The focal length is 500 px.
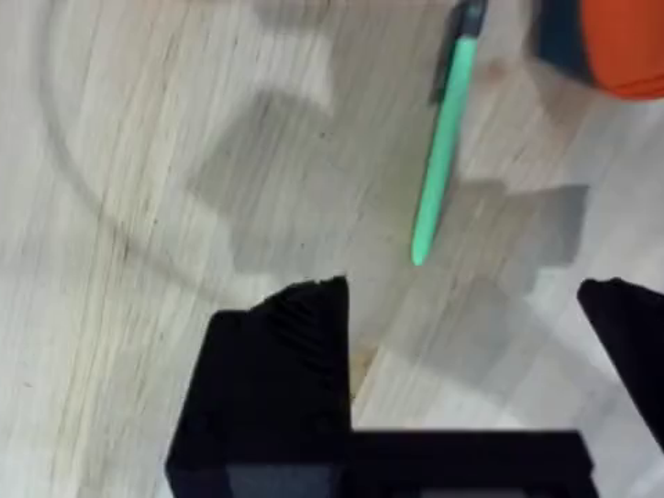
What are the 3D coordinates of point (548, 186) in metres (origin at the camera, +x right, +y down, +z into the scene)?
(0.113, -0.033, 0.260)

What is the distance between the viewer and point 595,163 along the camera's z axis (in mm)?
257

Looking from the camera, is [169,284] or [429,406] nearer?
[169,284]

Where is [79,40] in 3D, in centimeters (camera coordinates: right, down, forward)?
(-11.2, -9.3, 23.0)

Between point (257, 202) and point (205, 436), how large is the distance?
166mm

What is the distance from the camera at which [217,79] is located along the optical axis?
23.7 cm

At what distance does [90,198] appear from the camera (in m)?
0.255

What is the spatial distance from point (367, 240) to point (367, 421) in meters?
0.117

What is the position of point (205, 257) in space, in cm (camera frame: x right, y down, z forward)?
(-6.6, 0.5, 26.7)

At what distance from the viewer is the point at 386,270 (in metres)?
0.273

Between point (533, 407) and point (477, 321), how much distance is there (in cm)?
7.3

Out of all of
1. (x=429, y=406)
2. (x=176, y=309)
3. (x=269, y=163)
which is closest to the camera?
(x=269, y=163)

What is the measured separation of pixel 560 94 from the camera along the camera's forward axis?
245 millimetres

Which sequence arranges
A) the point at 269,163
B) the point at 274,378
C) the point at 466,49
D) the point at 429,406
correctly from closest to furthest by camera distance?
1. the point at 274,378
2. the point at 466,49
3. the point at 269,163
4. the point at 429,406

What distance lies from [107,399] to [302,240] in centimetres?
14.9

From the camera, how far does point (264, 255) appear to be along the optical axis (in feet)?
0.877

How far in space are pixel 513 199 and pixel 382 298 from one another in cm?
8.7

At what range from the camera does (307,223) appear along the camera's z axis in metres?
0.262

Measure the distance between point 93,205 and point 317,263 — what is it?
0.379 ft

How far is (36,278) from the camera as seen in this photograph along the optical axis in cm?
26.8

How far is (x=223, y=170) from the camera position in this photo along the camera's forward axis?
0.252m

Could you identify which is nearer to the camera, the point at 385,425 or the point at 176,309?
the point at 176,309

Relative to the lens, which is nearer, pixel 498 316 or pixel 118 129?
pixel 118 129
